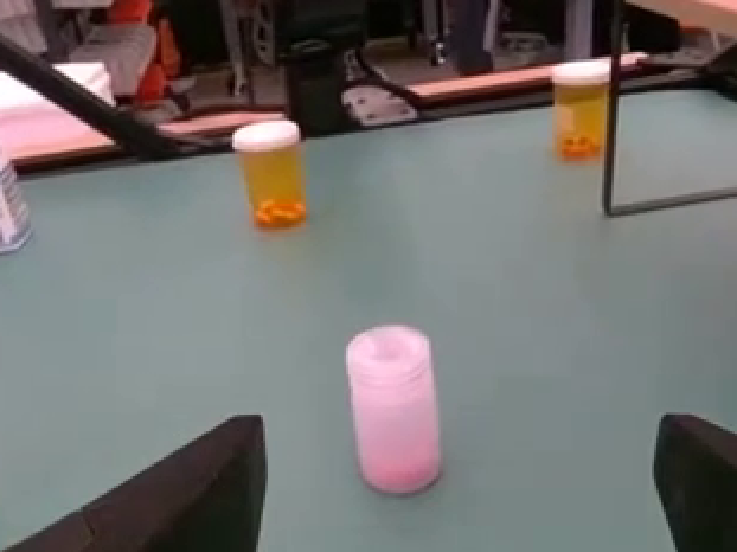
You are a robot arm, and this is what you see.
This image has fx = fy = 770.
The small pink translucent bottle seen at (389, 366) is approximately 3.0 cm in width.
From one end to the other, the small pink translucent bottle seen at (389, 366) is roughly 6.5 cm.
